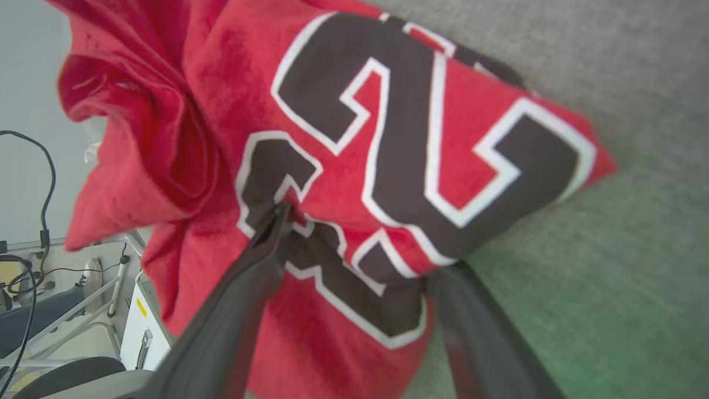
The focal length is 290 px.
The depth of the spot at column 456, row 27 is 0.07 meters.
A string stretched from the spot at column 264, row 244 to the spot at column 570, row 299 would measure 0.08 meters.
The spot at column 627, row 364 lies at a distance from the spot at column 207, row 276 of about 0.14 meters.
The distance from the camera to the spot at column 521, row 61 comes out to 0.07 meters.
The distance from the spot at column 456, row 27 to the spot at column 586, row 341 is 0.08 meters.
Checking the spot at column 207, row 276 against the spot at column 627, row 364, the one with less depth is the spot at column 627, row 364.
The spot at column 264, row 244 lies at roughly 0.08 meters from the camera.
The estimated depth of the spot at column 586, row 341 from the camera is 0.07 meters.
